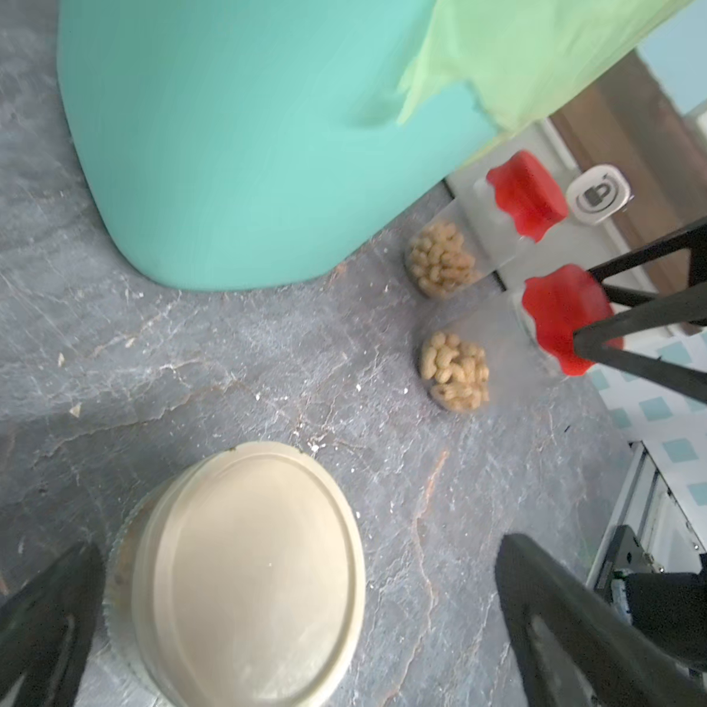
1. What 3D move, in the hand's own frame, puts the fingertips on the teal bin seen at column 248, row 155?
0.7 in left, then 3.1 in up, then 3.9 in forward
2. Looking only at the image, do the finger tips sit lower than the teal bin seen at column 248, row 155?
yes
